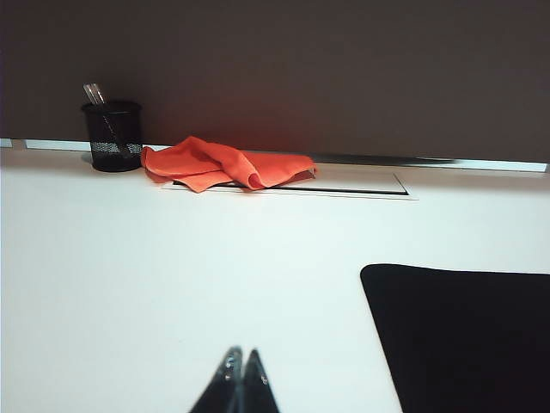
Say the depth of the spot at pixel 100,70. Say it as you would aloud.
Answer: Sixty-five centimetres
Give the 3D distance separating the spot at pixel 180,29 and the spot at pixel 121,73. Say it as you would aloud.
Answer: Thirteen centimetres
So how far away from us is the spot at pixel 86,111 in this picture? Say it as you would aloud.
Answer: Sixty-one centimetres
I'd like the distance from the camera to the spot at pixel 224,196. Say it as you would aloud.
Answer: Fifty-eight centimetres
depth of the spot at pixel 180,29
Say it as you would aloud.
Answer: Sixty-two centimetres
